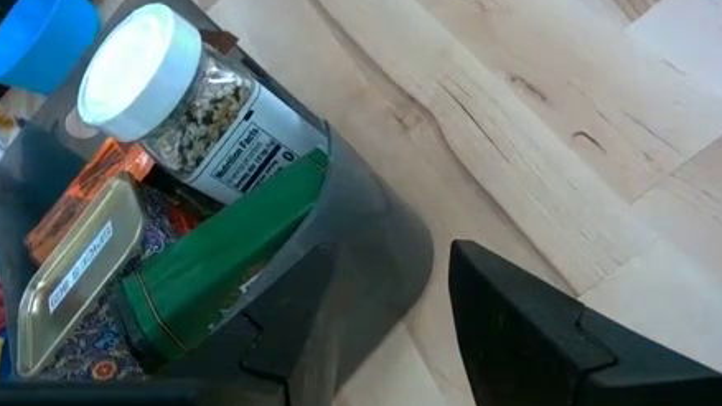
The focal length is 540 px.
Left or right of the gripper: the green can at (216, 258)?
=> left
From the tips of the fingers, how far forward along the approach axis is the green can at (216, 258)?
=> 0.042 m
